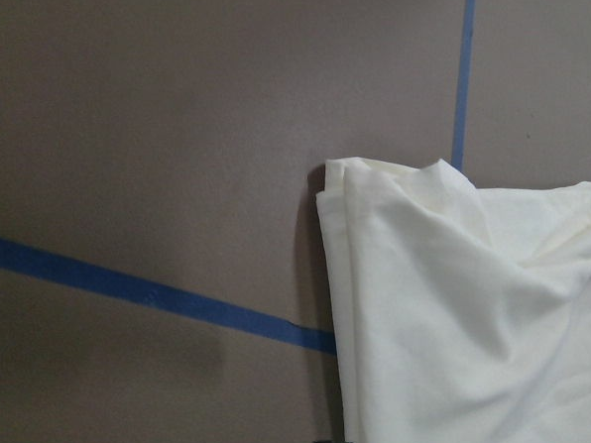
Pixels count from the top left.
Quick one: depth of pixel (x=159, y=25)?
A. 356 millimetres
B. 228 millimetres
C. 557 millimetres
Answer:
B
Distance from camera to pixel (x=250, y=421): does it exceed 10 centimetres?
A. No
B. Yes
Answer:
B
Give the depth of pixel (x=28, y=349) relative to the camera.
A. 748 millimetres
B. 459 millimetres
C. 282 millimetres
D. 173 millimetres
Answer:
D
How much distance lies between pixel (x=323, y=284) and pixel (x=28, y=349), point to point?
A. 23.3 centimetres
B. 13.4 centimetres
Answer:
B
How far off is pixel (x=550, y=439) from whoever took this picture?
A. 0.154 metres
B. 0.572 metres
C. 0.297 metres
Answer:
C
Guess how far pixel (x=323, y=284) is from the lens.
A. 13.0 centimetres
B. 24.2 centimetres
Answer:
B
